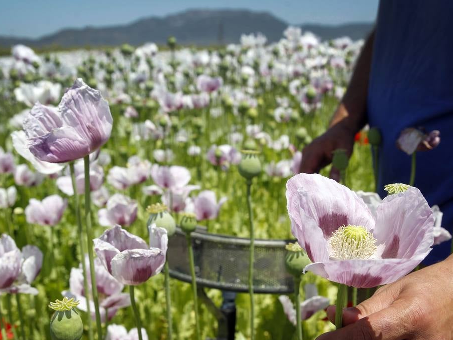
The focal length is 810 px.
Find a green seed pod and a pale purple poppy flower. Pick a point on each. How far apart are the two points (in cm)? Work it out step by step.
Green seed pod: at (65, 323), depth ≈ 63.2 cm
Pale purple poppy flower: at (357, 231), depth ≈ 56.2 cm
Difference in the image plane ≈ 22.9 cm
Depth difference = 63.2 - 56.2 = 7.0 cm
Distance = √(difference in the image plane² + depth difference²) = √(22.9² + 7.0²) = 23.9 cm
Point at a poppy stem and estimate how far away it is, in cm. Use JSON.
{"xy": [95, 289], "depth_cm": 76.2}
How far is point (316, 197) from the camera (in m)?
0.584
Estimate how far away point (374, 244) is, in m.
0.588
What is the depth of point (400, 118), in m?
1.111
